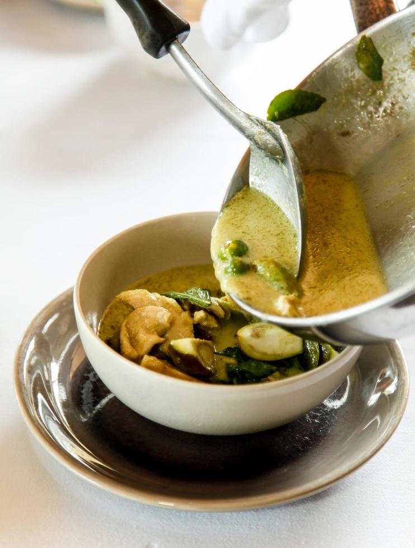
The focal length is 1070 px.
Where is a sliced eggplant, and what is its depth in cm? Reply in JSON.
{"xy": [268, 341], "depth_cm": 53.3}
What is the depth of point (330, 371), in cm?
50.0
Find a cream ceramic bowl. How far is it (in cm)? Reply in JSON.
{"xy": [174, 391], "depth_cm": 48.6}
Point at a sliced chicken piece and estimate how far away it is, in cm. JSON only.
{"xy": [166, 303], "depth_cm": 57.0}
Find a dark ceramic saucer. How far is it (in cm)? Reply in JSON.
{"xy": [188, 455], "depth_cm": 51.1}
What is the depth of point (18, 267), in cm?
67.4
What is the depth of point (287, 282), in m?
0.521
